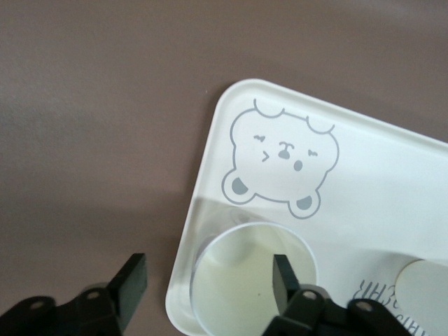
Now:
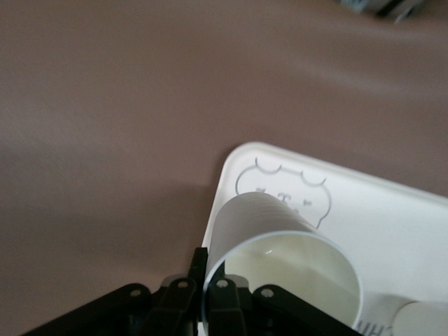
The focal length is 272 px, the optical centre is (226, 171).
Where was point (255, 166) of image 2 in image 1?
[254, 109]
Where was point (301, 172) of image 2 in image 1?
[306, 117]
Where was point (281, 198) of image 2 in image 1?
[282, 147]
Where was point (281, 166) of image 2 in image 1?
[283, 109]
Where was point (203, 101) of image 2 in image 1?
[190, 26]
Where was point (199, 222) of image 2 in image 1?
[187, 176]
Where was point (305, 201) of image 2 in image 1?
[310, 152]
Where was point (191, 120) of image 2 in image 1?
[175, 50]
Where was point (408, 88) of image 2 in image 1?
[436, 17]
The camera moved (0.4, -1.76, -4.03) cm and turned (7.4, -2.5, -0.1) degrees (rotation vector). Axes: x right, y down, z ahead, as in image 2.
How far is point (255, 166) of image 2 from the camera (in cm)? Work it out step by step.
In image 1: (254, 109)
Lens distortion: small
With the camera's turn undone = (254, 109) rotated by (-7.4, 2.5, 0.1) degrees = (265, 145)
Parallax in y = 145 - 166 = -21 px
Pixels from centre = 145 - 171 = -26 px
Depth = (focal length * move down - pixels from centre * move ahead) / parallax = (272 * (-1.76) - (-26) * (-4.03)) / (-21) = (-478.72 - 104.78) / (-21) = -583.5 / (-21) = 27.8 cm
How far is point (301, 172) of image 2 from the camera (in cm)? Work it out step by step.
In image 1: (306, 117)
Lens distortion: small
With the camera's turn undone = (306, 117) rotated by (-7.4, 2.5, 0.1) degrees = (318, 152)
Parallax in y = 152 - 172 = -20 px
Pixels from centre = 152 - 171 = -19 px
Depth = (focal length * move down - pixels from centre * move ahead) / parallax = (272 * (-1.76) - (-19) * (-4.03)) / (-20) = (-478.72 - 76.57) / (-20) = -555.29 / (-20) = 27.8 cm
